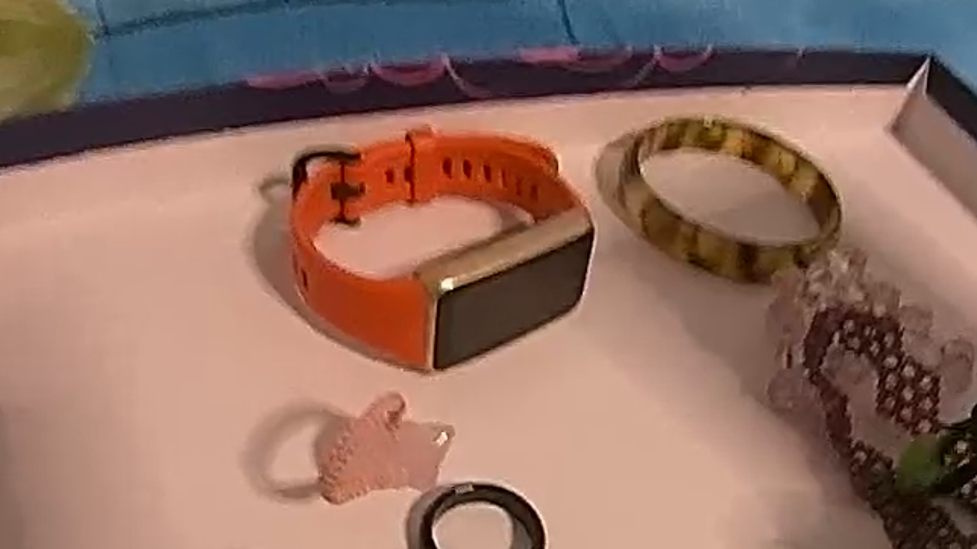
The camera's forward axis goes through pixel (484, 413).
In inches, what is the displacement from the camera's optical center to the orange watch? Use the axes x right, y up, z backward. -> [-0.3, 0.5, -7.1]
